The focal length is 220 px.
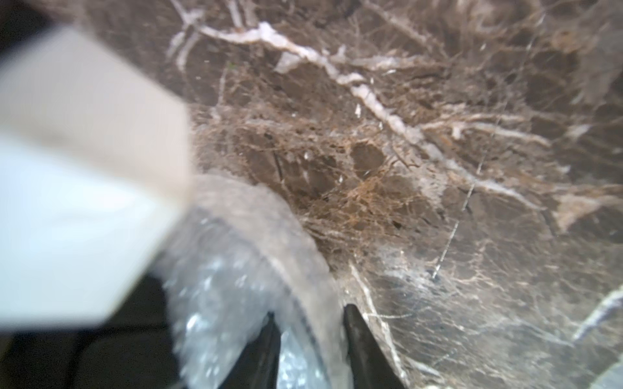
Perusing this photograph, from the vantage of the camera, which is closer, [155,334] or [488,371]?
[155,334]

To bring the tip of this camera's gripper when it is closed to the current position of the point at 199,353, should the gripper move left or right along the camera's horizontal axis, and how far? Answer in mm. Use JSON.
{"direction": "left", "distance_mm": 41}

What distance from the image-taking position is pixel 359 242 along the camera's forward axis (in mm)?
122

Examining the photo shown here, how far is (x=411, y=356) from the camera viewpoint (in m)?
0.133

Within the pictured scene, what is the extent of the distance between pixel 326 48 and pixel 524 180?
10.1 centimetres

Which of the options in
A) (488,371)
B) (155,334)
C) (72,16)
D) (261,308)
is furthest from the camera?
(72,16)

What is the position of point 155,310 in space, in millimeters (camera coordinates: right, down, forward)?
(-55, 39, 78)

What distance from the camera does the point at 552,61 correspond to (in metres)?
0.079

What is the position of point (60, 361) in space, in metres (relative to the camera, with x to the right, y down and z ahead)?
(-0.065, 0.041, 0.056)

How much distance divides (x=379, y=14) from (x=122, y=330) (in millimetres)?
141

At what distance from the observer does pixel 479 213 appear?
0.328ft

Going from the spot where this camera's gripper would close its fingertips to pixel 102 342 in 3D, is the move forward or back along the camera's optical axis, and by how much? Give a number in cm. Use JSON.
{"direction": "back", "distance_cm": 3.3}

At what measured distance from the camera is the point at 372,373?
6.1cm

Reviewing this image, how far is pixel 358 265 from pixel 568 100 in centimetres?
10.9

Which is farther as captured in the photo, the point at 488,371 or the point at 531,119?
the point at 488,371

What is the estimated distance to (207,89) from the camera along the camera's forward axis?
0.410 ft

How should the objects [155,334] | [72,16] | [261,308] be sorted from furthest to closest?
[72,16] → [261,308] → [155,334]

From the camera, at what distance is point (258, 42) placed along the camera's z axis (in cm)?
10.9

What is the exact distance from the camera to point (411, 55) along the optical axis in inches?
3.60

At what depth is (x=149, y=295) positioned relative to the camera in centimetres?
7.9

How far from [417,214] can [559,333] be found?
84mm

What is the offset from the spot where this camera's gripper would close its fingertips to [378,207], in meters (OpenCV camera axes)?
(0.035, -0.044, 0.019)

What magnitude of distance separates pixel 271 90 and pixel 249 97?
0.046 feet

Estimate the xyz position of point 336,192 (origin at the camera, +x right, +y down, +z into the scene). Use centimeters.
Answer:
(1.4, -0.1, 11.8)

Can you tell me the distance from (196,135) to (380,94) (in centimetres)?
11.0

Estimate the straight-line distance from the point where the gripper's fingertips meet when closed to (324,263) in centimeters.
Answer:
3.7
